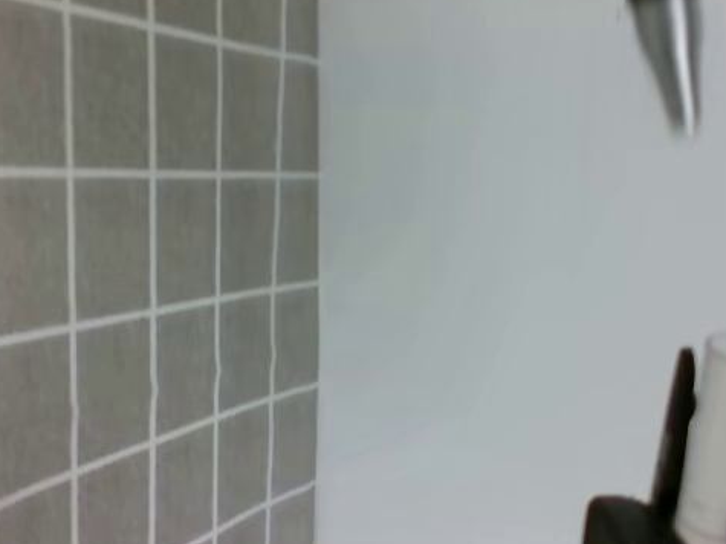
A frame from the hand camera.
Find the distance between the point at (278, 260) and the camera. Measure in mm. about 453 mm
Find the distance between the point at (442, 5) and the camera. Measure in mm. about 440 mm
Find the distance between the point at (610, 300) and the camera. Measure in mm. about 417 mm
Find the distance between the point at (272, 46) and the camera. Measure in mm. about 430 mm
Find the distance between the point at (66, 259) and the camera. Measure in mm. about 342 mm
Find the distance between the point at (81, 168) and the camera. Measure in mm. about 343 mm
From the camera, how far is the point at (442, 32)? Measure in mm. about 441 mm
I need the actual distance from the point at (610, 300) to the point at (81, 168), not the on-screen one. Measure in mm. about 231 mm
